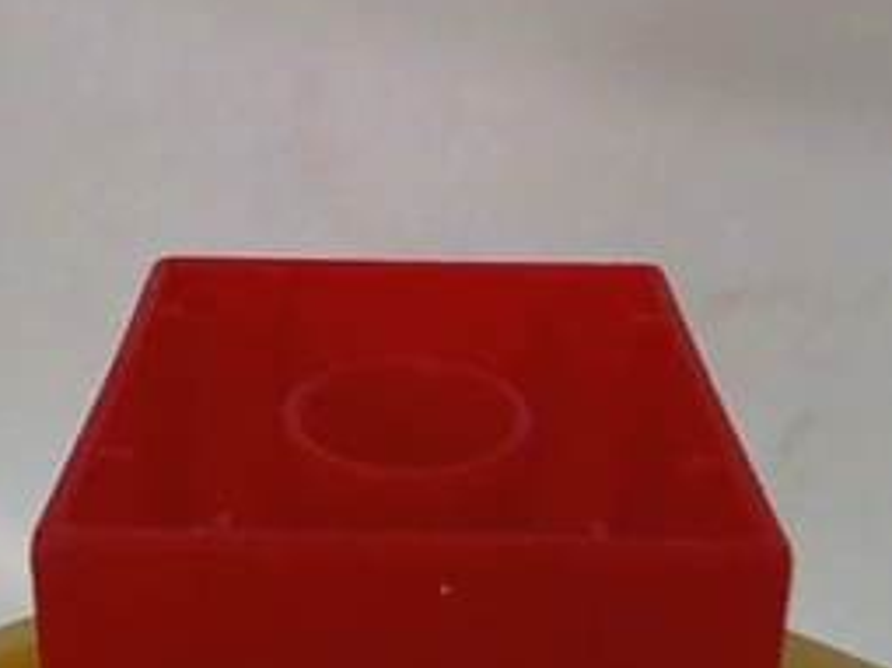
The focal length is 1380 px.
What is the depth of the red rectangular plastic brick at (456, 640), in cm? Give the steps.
True size ≈ 3.0 cm
Opposite edges: (43, 640), (781, 640)
Apparent size = 781 - 43 = 738 px
Depth = focal length × true size / apparent size = 1380 × 3.0 / 738 = 5.6 cm
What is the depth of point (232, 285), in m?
0.079
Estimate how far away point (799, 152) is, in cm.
17.6
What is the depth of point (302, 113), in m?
0.191
